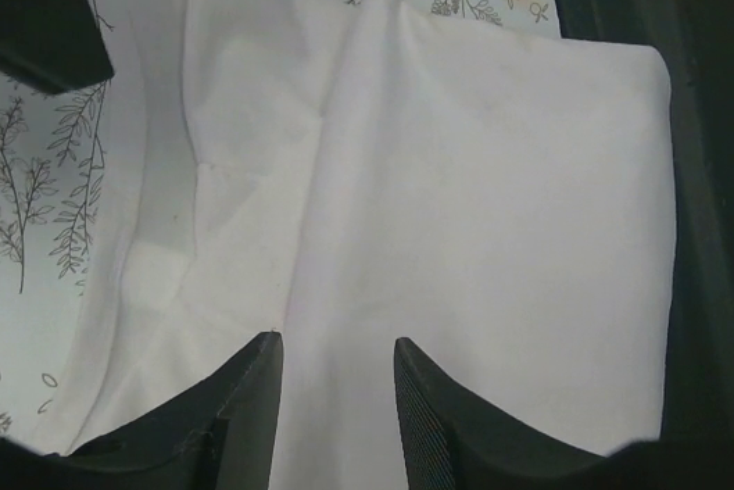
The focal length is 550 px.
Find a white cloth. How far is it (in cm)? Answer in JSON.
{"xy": [450, 185], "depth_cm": 21.4}
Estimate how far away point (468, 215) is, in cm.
21.3
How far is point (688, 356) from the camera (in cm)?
24.9
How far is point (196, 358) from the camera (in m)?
0.216
